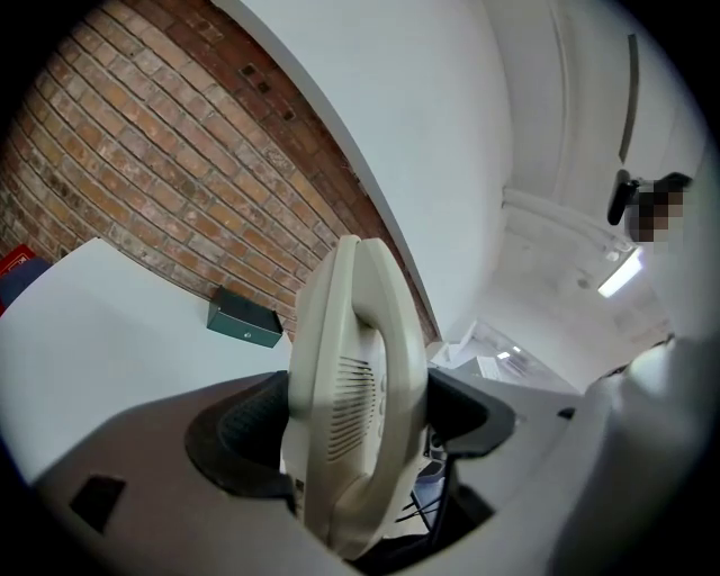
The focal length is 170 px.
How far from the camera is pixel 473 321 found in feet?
8.555

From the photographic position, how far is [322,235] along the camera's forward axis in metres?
0.636

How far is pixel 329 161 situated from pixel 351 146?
11.8 centimetres

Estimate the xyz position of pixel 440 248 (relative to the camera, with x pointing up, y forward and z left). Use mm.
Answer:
(252, 944, -487)

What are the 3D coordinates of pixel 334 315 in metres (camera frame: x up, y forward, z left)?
(-0.013, 0.089, 0.013)

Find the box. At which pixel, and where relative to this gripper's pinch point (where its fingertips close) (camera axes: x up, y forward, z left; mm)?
(245, 318), offset (-37, 369, 365)

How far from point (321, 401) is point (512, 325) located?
339.3 centimetres

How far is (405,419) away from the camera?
6.5 centimetres

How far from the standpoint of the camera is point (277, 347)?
1.980 feet

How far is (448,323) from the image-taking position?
205.5 centimetres

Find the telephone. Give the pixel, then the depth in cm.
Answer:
(348, 383), 8.6 cm

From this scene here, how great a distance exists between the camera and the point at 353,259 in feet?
0.327

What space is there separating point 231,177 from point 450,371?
61.7 cm

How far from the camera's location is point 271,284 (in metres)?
0.606

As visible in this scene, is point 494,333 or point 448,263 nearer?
point 448,263

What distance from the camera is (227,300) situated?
1.529 ft

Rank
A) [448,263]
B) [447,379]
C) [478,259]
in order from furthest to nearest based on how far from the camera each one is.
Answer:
[478,259] → [448,263] → [447,379]

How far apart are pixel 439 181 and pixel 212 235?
2.950 ft

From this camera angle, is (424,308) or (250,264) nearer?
(250,264)
